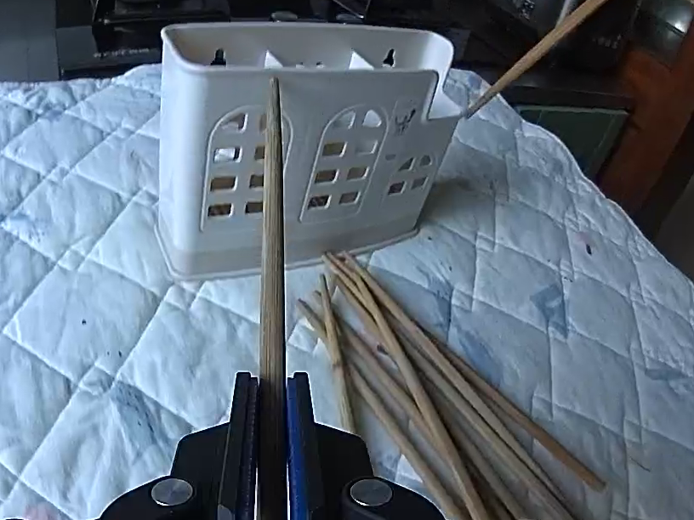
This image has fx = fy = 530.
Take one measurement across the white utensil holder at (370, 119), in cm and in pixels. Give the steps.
Real size ~ 15.2 cm
Edges: (309, 23), (309, 261)
Size in the image = 261 - 23 = 238 px
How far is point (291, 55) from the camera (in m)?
0.302
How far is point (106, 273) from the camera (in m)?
0.318
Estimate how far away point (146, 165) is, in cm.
40.3
